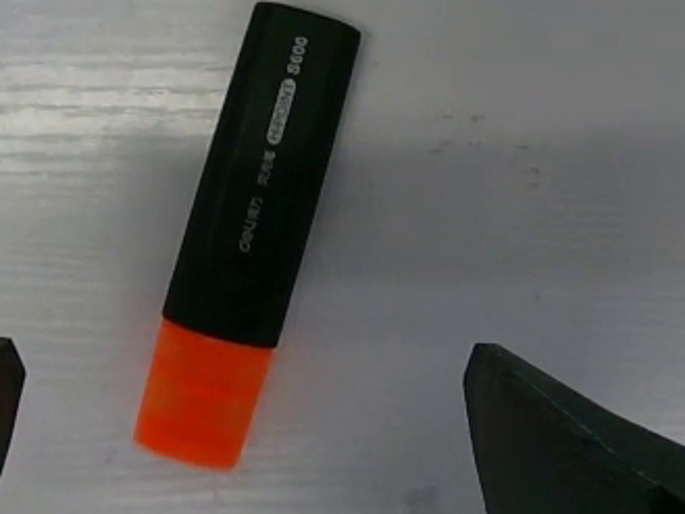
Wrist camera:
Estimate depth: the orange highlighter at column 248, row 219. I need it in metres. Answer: From the viewpoint of this photo, the orange highlighter at column 248, row 219 is 0.178 metres away.
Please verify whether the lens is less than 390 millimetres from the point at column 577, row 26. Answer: yes
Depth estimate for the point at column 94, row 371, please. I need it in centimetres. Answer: The distance from the camera to the point at column 94, row 371 is 19.7 centimetres.
